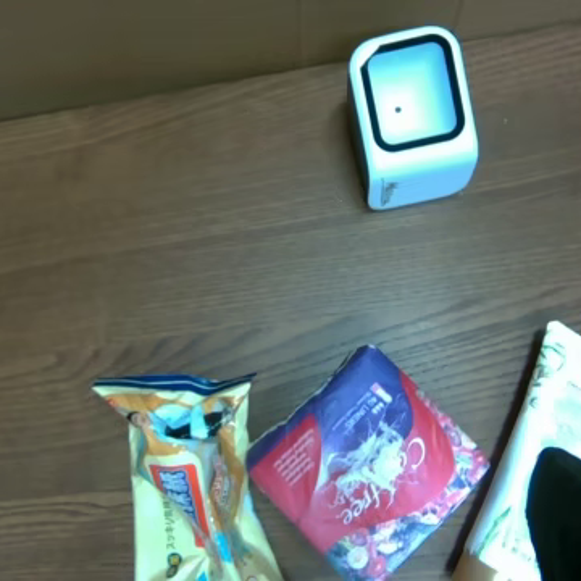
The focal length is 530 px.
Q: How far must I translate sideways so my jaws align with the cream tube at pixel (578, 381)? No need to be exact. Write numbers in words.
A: right: ten inches
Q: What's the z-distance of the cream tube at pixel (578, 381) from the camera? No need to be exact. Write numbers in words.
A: fifteen inches
